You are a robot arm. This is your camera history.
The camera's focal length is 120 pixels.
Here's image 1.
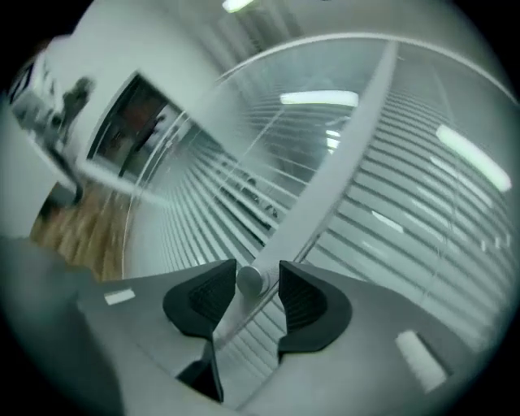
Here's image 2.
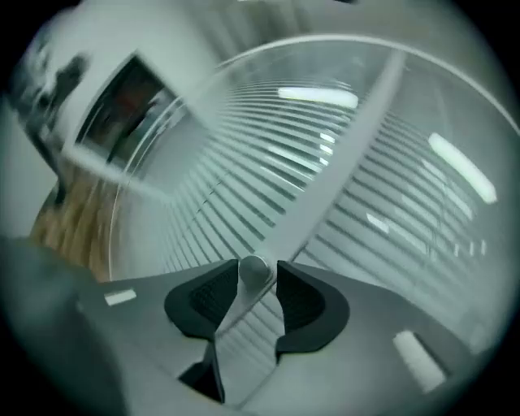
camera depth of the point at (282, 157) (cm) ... 17.7
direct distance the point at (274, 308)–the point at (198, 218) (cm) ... 19.7
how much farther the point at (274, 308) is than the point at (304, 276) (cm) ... 4.3
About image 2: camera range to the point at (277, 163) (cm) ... 17.7
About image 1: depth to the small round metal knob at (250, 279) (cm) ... 11.6
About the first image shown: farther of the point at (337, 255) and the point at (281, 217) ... point at (281, 217)
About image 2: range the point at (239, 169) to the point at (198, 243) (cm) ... 15.4
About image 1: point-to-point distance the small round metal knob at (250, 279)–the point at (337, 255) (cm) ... 9.4
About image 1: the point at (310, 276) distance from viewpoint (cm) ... 6.1
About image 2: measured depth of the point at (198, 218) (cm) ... 22.3
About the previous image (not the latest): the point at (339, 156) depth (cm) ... 12.8
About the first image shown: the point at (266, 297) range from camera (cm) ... 11.7
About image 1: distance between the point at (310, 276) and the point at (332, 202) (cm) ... 8.3
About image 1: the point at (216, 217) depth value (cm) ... 24.3
